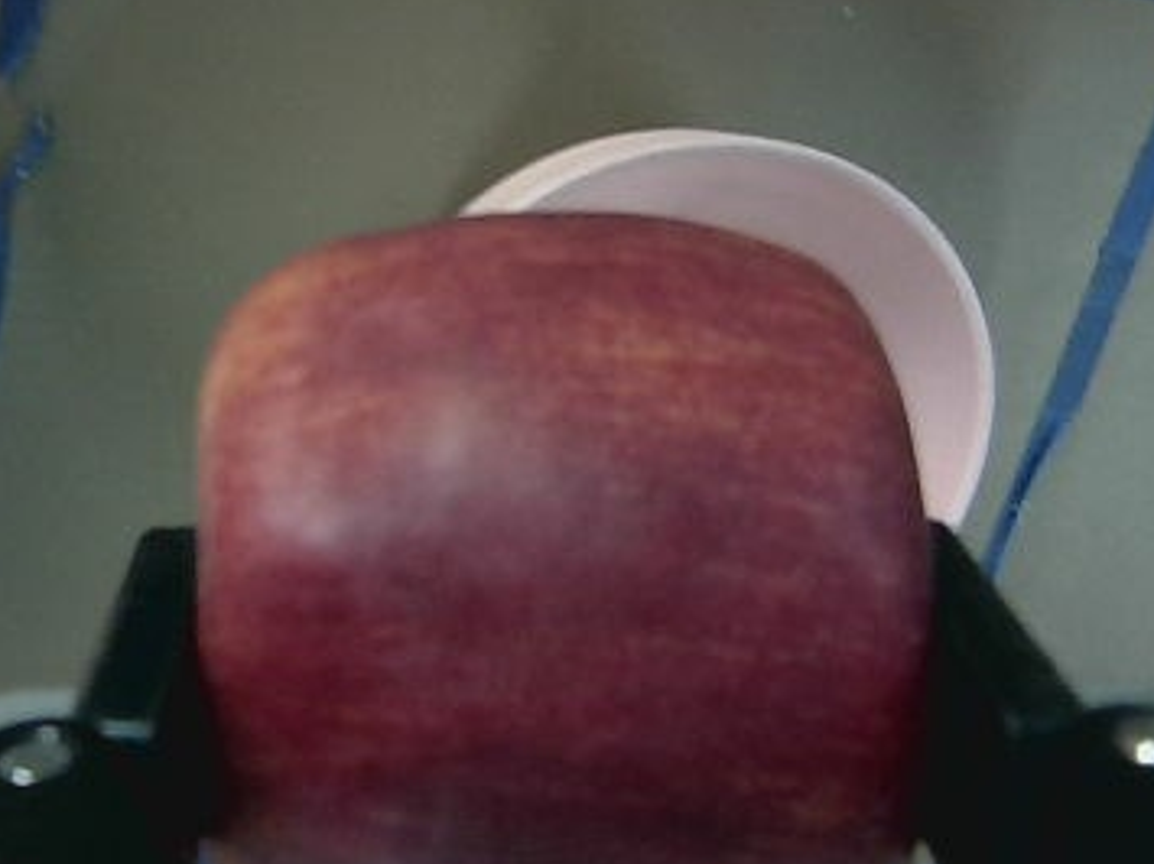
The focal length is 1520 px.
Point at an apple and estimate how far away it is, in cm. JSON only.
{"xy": [560, 531], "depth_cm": 12.9}
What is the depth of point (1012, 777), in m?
0.113
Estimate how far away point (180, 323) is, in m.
0.305
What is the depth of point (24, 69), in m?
0.283
